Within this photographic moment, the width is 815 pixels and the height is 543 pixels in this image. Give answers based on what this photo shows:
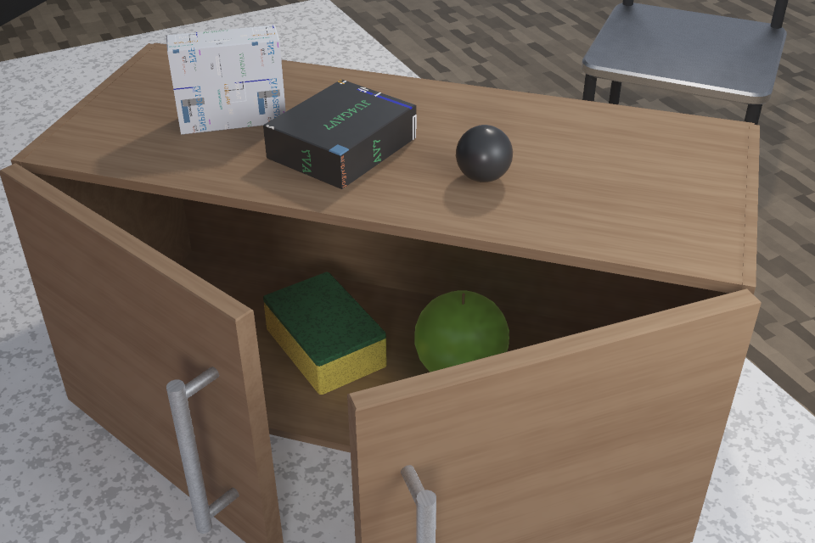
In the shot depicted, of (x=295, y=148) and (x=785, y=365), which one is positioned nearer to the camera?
(x=295, y=148)

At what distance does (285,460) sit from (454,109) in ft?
1.028

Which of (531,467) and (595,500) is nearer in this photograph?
(531,467)

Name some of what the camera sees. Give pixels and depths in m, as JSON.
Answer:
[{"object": "ball", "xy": [484, 153], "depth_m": 0.660}, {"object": "sponge", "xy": [325, 332], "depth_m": 0.844}]

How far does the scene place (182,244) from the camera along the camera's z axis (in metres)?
0.982

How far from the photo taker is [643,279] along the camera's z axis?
0.865m

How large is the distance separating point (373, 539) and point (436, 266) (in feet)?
1.252

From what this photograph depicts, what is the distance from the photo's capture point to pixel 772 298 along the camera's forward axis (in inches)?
92.42

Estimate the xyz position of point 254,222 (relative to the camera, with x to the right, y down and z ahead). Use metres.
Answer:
(-0.150, -0.048, 0.958)

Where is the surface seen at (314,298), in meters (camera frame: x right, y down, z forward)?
(-0.084, 0.024, 0.881)

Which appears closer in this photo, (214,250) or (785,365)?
(214,250)

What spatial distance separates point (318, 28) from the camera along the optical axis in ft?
4.785

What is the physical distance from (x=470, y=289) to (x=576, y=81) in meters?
2.459

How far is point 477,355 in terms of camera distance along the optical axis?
806 mm

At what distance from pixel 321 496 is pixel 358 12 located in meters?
3.157

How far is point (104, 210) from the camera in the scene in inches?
32.74

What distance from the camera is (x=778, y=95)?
316.4 cm

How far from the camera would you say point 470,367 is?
1.765ft
